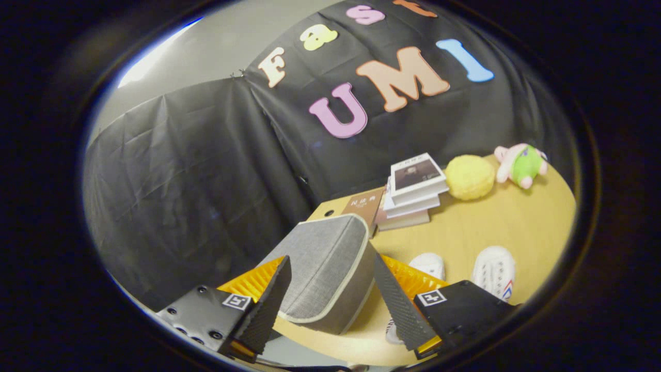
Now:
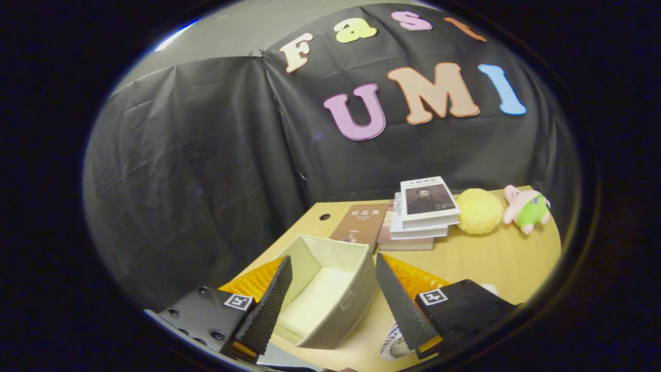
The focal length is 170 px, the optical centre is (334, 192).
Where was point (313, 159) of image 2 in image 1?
[310, 163]
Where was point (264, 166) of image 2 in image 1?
[267, 176]
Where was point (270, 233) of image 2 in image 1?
[280, 237]
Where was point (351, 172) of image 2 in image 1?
[348, 168]
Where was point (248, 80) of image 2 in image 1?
[236, 100]
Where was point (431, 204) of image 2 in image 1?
[419, 177]
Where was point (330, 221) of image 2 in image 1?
[333, 216]
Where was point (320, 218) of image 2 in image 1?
[325, 215]
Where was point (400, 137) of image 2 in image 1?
[384, 127]
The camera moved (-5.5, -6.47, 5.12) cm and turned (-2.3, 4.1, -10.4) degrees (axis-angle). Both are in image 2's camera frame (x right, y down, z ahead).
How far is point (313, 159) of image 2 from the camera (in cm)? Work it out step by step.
In image 1: (310, 163)
Lens distortion: small
Corrected for the turn = (310, 163) rotated by (2.3, -4.1, 10.4) degrees = (304, 151)
Shift in x = 304 − 313 = -9 px, too small to triangulate
Depth ≈ 105.0 cm
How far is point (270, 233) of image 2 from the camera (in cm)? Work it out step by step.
In image 1: (280, 237)
Lens distortion: too large to triangulate
Depth ≈ 92.8 cm
